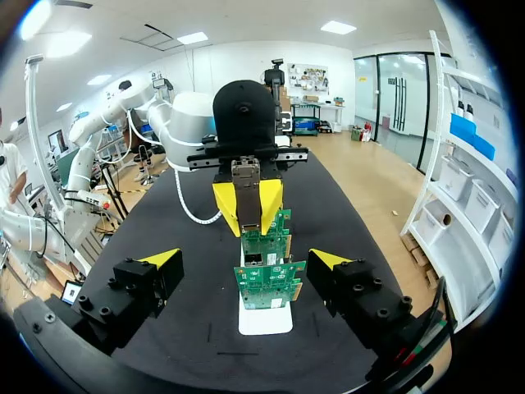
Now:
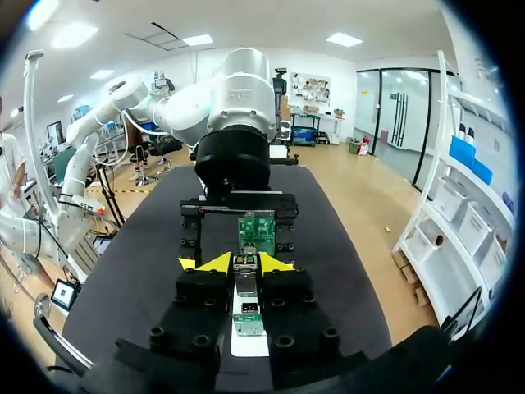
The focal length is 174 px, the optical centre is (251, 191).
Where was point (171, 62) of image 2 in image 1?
[167, 62]
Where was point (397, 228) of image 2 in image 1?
[404, 212]
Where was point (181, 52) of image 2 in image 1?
[177, 51]
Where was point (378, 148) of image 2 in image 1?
[380, 134]
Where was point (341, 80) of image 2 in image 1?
[339, 68]
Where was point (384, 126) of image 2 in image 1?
[385, 112]
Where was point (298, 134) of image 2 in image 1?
[299, 124]
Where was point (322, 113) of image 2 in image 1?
[322, 102]
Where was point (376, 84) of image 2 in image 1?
[374, 70]
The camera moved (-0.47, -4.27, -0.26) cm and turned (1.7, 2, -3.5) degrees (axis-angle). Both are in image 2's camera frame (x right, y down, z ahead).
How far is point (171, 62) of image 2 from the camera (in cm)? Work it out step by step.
In image 1: (167, 62)
Lens distortion: too large to triangulate
Estimated depth ≈ 314.3 cm
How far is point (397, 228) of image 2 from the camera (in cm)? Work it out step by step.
In image 1: (404, 212)
Lens distortion: too large to triangulate
Estimated depth ≈ 134.8 cm
